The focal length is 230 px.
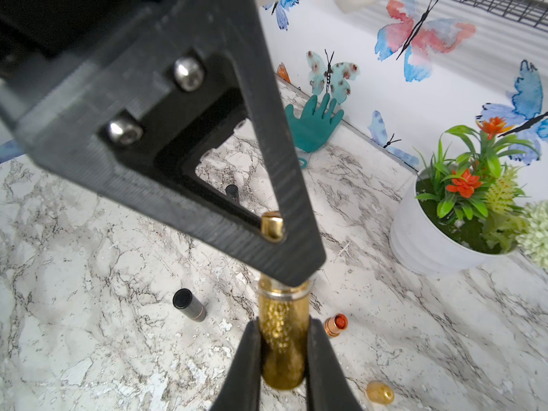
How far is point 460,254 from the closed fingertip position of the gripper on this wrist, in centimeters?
26.0

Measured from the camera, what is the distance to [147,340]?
0.284 meters

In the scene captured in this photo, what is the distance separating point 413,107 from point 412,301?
33.1 centimetres

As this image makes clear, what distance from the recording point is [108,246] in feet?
1.131

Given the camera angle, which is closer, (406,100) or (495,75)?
(495,75)

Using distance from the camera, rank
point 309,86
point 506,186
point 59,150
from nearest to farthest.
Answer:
point 59,150
point 506,186
point 309,86

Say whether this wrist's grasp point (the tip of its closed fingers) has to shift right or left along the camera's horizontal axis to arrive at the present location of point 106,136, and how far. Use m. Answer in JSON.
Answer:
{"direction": "left", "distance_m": 0.039}

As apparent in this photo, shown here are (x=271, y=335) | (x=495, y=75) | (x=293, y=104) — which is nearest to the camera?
(x=271, y=335)

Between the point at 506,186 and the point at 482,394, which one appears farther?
the point at 482,394

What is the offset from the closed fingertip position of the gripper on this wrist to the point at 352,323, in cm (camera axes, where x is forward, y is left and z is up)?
(20.8, -10.2, -9.6)

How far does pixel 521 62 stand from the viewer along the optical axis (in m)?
0.305

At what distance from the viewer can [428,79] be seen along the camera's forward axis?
39.5 cm

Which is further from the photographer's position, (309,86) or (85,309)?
(309,86)

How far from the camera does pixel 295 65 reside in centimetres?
59.6

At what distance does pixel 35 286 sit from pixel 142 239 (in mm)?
135

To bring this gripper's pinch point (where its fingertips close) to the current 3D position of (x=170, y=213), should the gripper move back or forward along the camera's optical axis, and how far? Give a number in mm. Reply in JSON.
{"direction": "back", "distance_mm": 40}

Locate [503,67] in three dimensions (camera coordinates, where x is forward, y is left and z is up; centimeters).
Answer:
(32.0, -32.8, 18.4)

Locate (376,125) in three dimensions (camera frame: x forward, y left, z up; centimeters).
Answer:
(51.0, -23.1, 16.8)

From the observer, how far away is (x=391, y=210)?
40.6 centimetres

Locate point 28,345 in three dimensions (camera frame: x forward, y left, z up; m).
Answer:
(0.276, 0.288, -0.152)

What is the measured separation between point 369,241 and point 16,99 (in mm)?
391

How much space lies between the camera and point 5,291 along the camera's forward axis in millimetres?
305

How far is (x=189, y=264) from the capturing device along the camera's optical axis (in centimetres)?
33.6

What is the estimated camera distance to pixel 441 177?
0.259m

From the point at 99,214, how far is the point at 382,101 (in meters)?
0.559

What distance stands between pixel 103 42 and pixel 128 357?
0.331 m

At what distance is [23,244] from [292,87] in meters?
0.612
